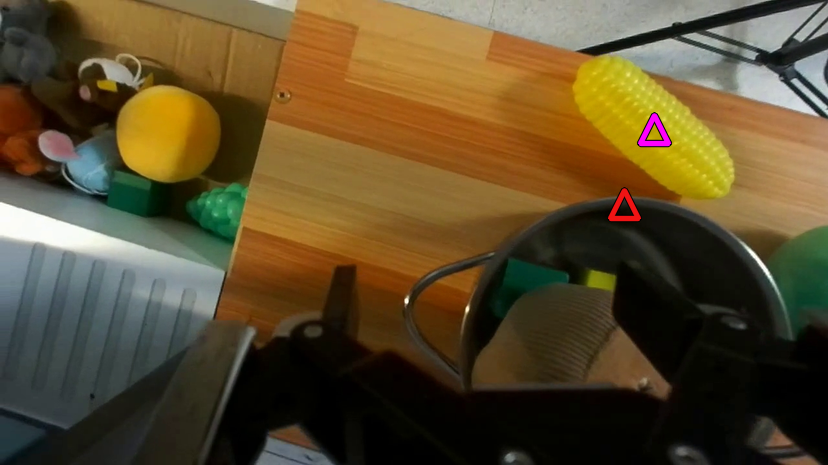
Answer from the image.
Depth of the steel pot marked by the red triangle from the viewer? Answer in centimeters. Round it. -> 20 cm
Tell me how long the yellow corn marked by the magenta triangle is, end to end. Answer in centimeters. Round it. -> 9 cm
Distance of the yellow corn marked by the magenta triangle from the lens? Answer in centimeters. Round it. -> 22 cm
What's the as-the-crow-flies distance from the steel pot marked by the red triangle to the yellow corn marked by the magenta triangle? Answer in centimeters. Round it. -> 4 cm
